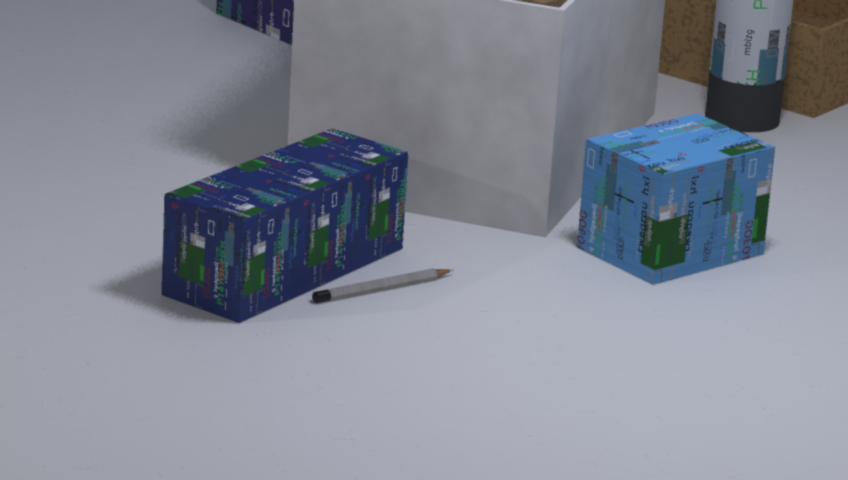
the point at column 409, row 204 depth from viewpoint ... 7.1 ft
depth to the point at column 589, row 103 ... 7.2 ft
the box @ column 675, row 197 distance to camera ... 6.7 ft
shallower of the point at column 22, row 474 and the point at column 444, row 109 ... The point at column 22, row 474
